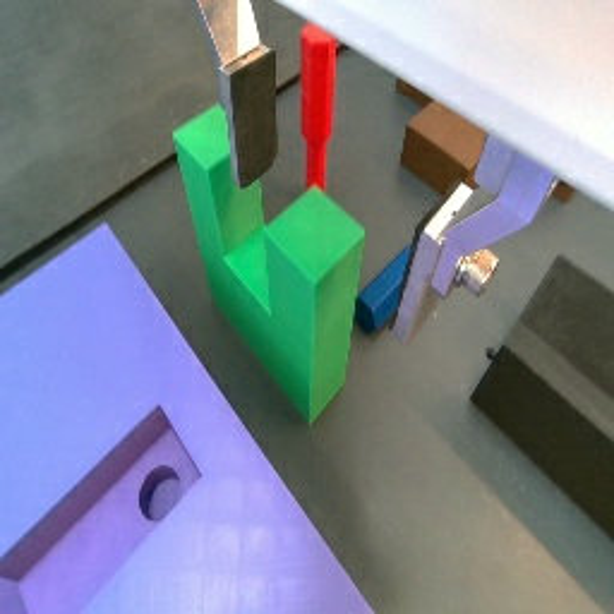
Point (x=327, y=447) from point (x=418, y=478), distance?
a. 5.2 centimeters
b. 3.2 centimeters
a.
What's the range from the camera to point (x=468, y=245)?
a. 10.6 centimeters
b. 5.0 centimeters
a.
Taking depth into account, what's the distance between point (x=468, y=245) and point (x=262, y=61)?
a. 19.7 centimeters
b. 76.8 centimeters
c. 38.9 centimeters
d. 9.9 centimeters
d.
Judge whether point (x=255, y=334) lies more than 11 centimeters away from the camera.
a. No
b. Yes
b.
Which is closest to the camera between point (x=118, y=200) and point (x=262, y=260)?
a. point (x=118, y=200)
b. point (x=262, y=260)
b.
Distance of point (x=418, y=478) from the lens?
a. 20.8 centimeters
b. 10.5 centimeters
a.
